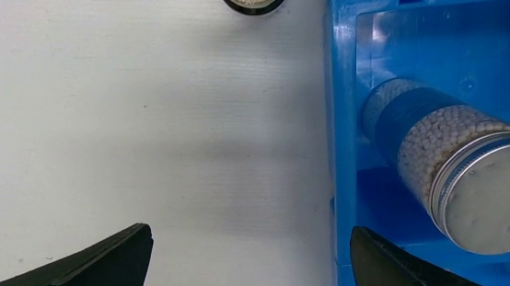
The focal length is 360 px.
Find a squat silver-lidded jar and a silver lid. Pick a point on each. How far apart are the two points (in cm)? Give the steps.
Squat silver-lidded jar: at (486, 179), depth ≈ 15.3 cm
Silver lid: at (496, 194), depth ≈ 15.6 cm
Difference across the image ≈ 0.9 cm
Depth difference = 15.6 - 15.3 = 0.3 cm
Distance = sqrt(difference across the image^2 + depth difference^2) = sqrt(0.9^2 + 0.3^2) = 0.9 cm
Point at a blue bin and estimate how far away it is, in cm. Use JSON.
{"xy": [444, 33], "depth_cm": 26.4}
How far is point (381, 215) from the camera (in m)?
0.253
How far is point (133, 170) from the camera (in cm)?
32.0
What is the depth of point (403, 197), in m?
0.271
